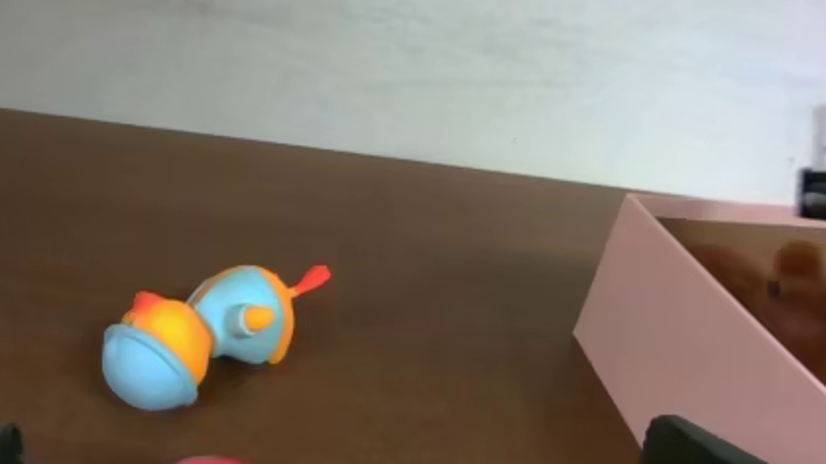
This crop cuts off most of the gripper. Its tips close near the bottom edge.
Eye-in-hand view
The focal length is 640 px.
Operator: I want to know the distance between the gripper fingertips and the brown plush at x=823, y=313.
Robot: 332mm
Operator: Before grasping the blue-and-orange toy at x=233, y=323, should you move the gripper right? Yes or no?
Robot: No
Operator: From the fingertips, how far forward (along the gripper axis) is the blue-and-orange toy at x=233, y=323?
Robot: 203mm
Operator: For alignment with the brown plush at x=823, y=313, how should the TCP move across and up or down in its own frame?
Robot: 244mm right, 107mm down
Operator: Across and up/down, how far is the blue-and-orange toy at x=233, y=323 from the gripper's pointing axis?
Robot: 55mm left, 117mm down
